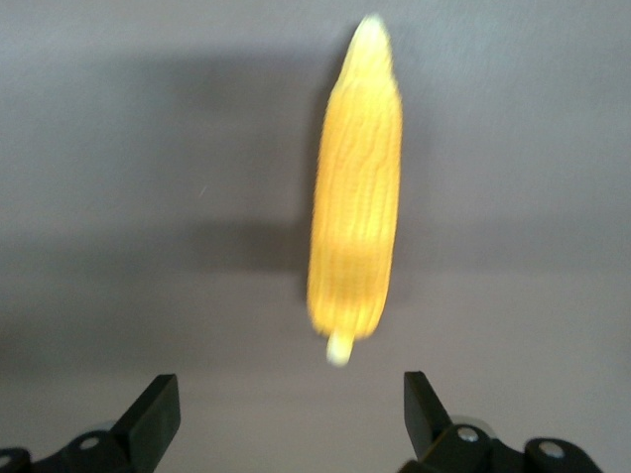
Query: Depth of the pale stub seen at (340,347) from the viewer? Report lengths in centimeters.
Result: 25.1 centimeters
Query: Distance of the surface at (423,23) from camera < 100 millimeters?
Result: no
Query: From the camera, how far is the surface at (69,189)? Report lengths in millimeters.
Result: 254 millimeters
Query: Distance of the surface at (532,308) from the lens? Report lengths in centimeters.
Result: 27.1 centimeters
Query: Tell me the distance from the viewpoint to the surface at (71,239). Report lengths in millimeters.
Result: 269 millimeters
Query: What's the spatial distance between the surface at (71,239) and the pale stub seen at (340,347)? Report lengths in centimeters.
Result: 20.2 centimeters
